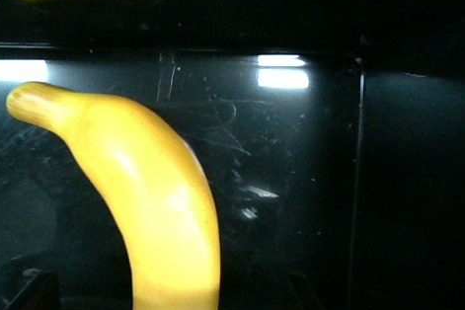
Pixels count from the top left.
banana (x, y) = [158, 207]
